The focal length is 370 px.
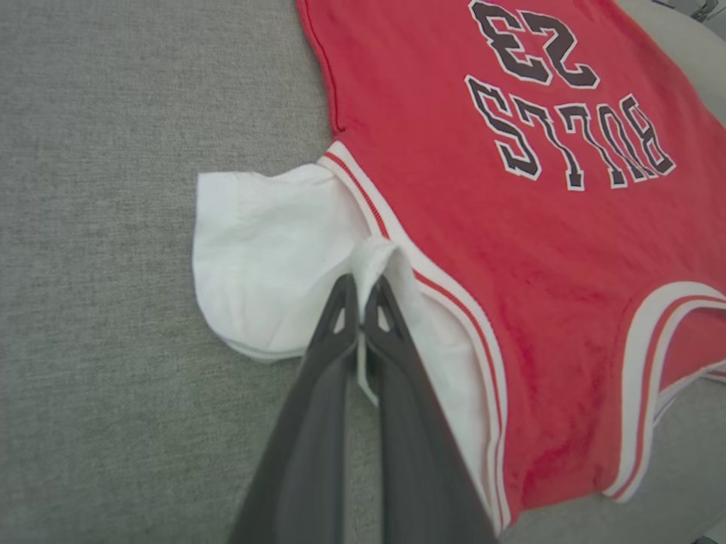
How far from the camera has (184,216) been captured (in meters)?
0.13

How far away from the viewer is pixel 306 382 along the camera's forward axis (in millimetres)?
69

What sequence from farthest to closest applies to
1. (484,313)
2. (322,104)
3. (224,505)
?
1. (322,104)
2. (484,313)
3. (224,505)

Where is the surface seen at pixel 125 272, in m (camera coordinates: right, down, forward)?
(-0.080, 0.000, 0.121)

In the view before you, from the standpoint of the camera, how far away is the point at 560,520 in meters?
0.15

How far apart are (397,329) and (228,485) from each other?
0.08 meters

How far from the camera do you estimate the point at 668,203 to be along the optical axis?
227 millimetres

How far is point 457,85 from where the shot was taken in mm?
206

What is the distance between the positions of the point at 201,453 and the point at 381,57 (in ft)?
0.65

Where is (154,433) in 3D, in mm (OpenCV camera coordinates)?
(-64, 50, 112)

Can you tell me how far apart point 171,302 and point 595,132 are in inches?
10.08

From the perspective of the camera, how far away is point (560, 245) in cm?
18.4

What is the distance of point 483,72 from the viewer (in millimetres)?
220

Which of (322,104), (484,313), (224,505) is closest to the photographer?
(224,505)

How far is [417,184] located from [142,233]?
0.11 m

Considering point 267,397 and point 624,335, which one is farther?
point 624,335

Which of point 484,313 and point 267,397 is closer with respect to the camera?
point 267,397

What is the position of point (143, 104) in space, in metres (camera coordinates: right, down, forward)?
(-0.089, -0.068, 0.143)

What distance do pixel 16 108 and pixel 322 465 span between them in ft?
0.55

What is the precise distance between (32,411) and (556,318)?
19.4 centimetres

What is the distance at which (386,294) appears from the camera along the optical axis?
92 mm

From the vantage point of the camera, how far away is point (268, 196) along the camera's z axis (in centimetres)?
13.4

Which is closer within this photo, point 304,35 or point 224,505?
point 224,505
